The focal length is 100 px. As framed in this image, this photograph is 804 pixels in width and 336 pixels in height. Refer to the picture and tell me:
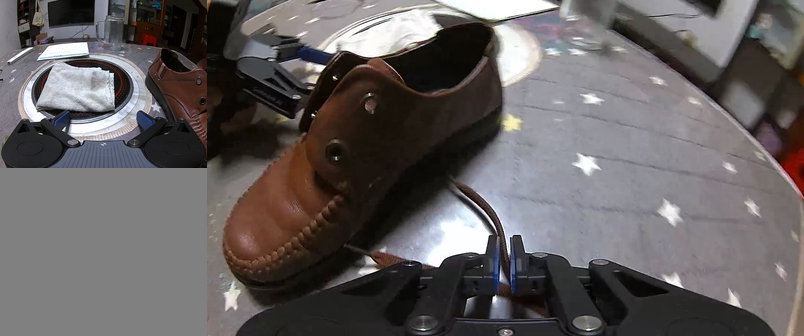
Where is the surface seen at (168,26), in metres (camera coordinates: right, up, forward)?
(2.930, 2.657, 3.538)

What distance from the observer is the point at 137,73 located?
0.917 ft

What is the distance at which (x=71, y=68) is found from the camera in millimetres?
264

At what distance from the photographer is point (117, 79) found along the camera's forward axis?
251 mm

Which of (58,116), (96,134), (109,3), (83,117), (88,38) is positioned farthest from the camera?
(88,38)

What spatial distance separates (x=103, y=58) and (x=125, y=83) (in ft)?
0.479

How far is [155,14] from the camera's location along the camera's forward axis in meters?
2.017

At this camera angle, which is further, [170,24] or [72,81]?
[170,24]

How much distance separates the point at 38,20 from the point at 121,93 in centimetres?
256.5

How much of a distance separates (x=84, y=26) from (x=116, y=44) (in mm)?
2085

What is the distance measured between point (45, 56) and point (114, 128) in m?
0.350

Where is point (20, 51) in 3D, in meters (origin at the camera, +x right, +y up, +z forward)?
(-0.477, 0.190, 0.437)

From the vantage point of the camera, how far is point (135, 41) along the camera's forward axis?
7.264 feet

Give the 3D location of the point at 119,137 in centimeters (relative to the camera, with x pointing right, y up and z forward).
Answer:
(2.2, -7.5, 13.2)

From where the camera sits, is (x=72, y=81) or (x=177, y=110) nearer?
(x=177, y=110)

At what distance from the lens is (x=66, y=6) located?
171.5cm

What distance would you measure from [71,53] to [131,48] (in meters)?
0.278

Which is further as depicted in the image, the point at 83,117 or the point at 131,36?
the point at 131,36

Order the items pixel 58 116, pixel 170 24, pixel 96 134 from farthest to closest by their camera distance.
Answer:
pixel 170 24 → pixel 96 134 → pixel 58 116

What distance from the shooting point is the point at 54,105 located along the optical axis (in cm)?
16.1

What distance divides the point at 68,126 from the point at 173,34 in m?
5.182

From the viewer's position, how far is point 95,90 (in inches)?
7.67

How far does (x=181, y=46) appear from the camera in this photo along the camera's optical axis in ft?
12.430
